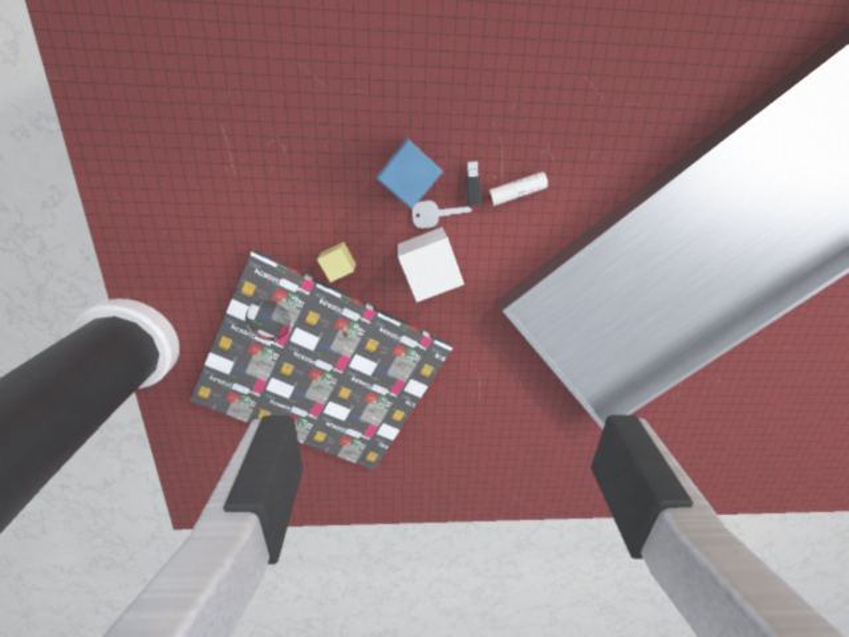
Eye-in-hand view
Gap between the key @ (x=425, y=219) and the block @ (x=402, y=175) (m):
0.005 m
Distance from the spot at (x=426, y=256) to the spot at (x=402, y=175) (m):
0.069 m
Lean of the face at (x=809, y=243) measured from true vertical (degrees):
90 deg
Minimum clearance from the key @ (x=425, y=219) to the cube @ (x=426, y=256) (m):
0.004 m
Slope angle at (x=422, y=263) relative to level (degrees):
0 deg
